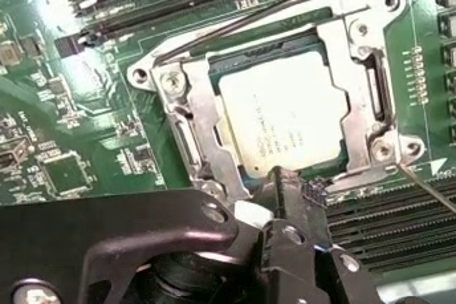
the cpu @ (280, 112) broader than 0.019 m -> yes
